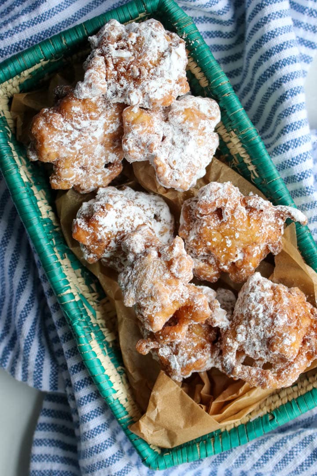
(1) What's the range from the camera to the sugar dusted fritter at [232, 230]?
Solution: about 470 mm
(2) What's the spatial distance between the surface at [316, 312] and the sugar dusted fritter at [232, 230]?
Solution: about 77 mm
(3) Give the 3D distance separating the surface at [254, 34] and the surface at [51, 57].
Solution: about 151 mm
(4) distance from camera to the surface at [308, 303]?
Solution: about 475 mm
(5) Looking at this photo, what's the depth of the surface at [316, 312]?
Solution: about 471 mm
